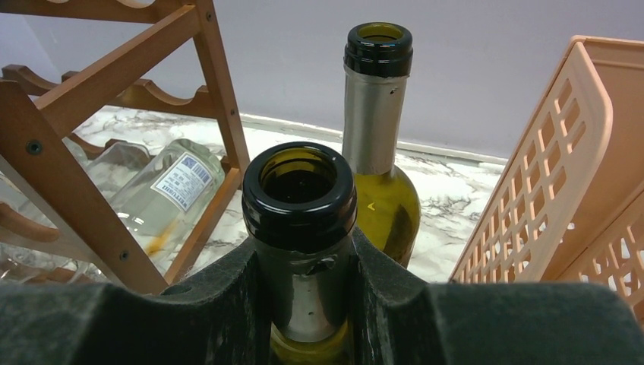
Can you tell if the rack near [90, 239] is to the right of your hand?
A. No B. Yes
A
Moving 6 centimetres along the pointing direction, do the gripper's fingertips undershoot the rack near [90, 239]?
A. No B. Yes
A
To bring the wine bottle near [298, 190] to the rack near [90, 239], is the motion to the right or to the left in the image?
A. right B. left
B
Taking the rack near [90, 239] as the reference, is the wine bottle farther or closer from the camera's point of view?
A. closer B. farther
A
